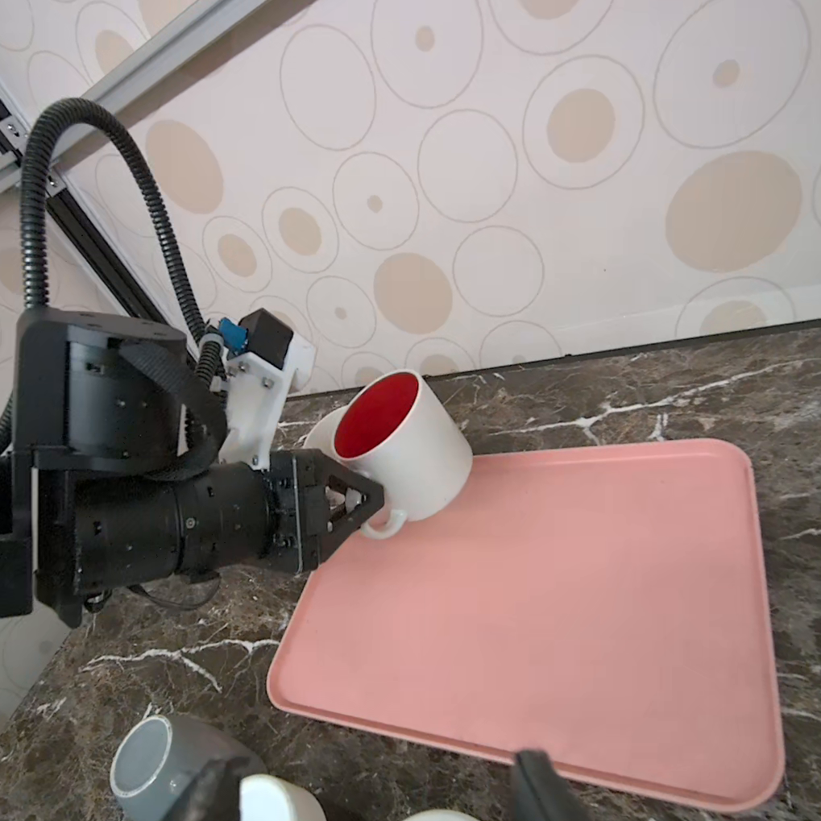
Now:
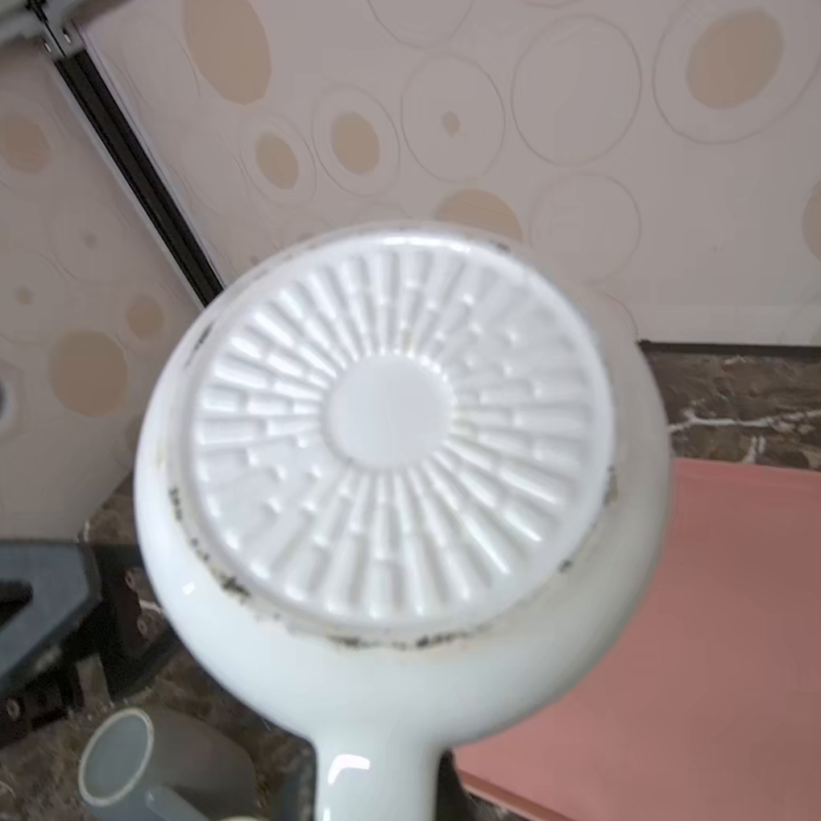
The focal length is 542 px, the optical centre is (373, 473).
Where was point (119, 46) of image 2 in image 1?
[95, 183]
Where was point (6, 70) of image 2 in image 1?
[2, 214]
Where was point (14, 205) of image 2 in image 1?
[15, 323]
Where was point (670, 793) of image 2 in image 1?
[615, 707]
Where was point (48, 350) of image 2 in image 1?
hidden
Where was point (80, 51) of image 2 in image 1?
[62, 191]
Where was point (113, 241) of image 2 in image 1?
hidden
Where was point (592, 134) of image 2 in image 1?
[487, 196]
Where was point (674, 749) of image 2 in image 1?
[616, 672]
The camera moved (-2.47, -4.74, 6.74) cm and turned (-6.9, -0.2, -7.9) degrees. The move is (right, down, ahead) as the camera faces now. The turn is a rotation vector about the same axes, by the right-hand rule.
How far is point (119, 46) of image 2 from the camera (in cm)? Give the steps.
Same point in image 1: (95, 183)
Lens distortion: small, but non-square pixels can throw off triangulation
Depth ≈ 61.0 cm
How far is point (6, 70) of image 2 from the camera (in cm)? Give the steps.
Same point in image 1: (2, 214)
Lens distortion: small, but non-square pixels can throw off triangulation
Depth ≈ 59.6 cm
